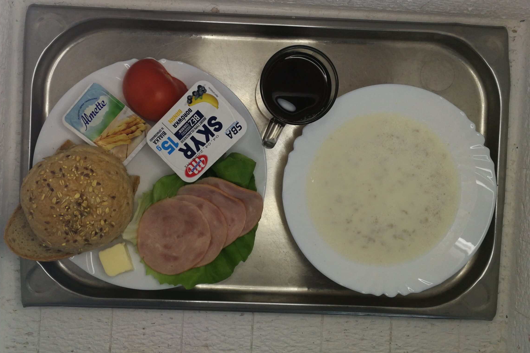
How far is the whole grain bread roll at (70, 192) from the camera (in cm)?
46.1
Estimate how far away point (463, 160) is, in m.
0.50
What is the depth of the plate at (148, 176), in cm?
50.9
